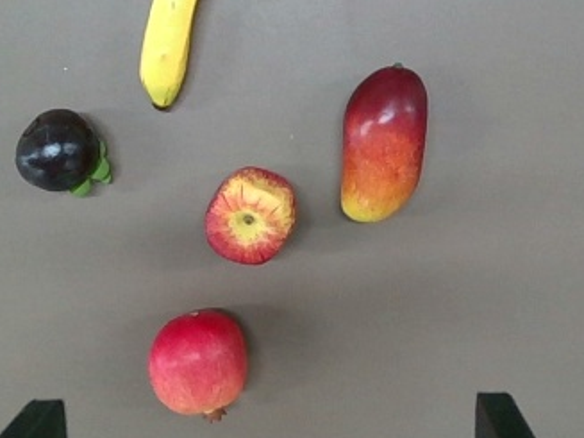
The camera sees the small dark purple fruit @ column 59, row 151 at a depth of 513 mm.
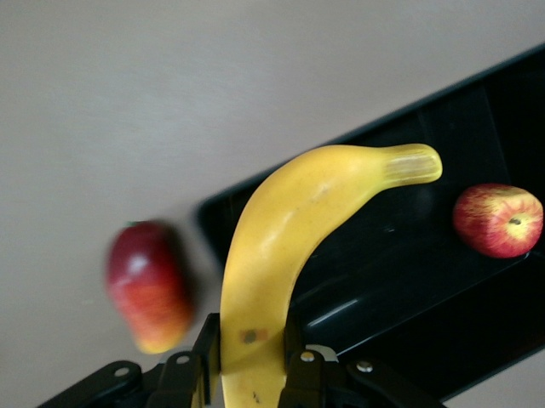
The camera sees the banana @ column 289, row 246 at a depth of 140 mm.
